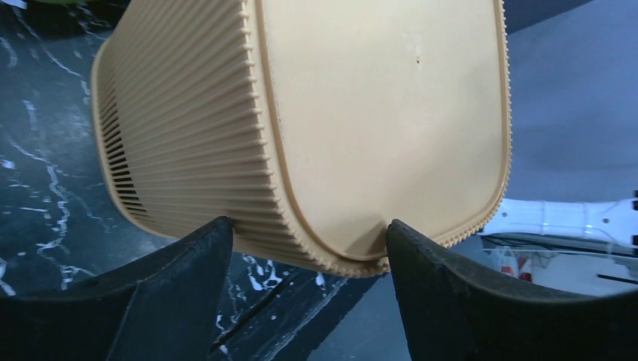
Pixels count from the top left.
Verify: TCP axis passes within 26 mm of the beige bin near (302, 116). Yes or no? no
